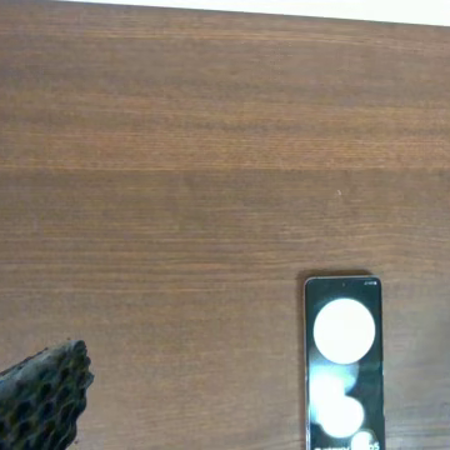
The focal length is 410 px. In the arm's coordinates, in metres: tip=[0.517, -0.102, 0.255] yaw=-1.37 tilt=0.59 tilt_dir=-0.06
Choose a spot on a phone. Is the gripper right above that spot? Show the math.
Phone: at (343, 345)
Spot straight below the gripper: (230, 297)
Offset right in the picture: about 0.099 m
Offset up in the picture: about -0.043 m
Picture right, in the arm's axes = (cos(yaw), sin(yaw)) = (cos(-1.37), sin(-1.37)) = (0.199, -0.980)
Picture up, in the arm's axes = (-sin(yaw), cos(yaw)) = (0.980, 0.199)
Move = offset right * picture right + offset up * picture up = 0.099 * (0.199, -0.980) + (-0.043) * (0.980, 0.199) = (-0.022, -0.106) m
New position = tip + move = (0.517, -0.102) + (-0.022, -0.106) = (0.495, -0.208) m
Length of the move = sqrt((-0.022)^2 + (-0.106)^2) = 0.108 m
Lined up (within 0.02 m)? 0.108 >= 0.02, so no
